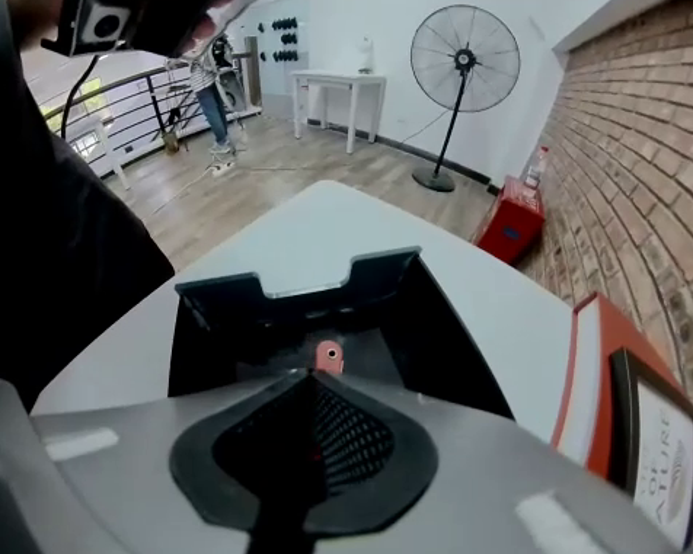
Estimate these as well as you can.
What's the 3D distance the surface at x=382, y=162 to the surface at x=484, y=109? Use centimetres. around 111 cm
What's the 3D distance the surface at x=497, y=160 to the surface at x=216, y=170? Use centimetres. around 280 cm
What's the 3D distance the surface at x=481, y=143 to the surface at x=207, y=284? Use centimetres. around 267 cm
Checking: how far is the surface at x=382, y=162 from my camera right now? Use centimetres. around 211 cm
